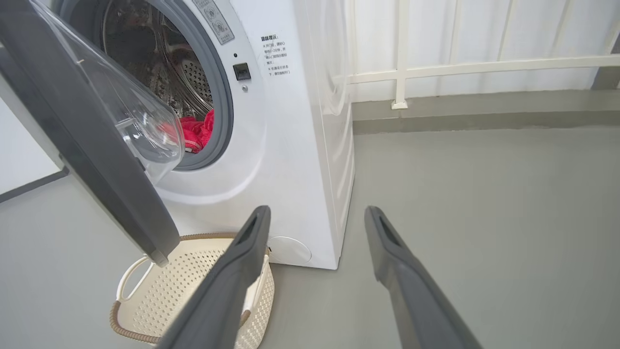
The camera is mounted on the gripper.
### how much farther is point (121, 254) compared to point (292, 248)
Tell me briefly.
The additional distance from the camera to point (121, 254), beyond point (292, 248), is 0.207 m.

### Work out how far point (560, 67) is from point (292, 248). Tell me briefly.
The distance from point (560, 67) to point (292, 248) is 1.334 m.

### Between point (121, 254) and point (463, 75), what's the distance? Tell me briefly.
distance from point (121, 254) to point (463, 75) is roughly 1.638 m

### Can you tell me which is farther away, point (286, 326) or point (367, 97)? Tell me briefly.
Between point (367, 97) and point (286, 326), the one that lies farther from the camera is point (367, 97).

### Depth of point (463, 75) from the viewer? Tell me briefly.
The distance between the lens and point (463, 75) is 1.162 m.

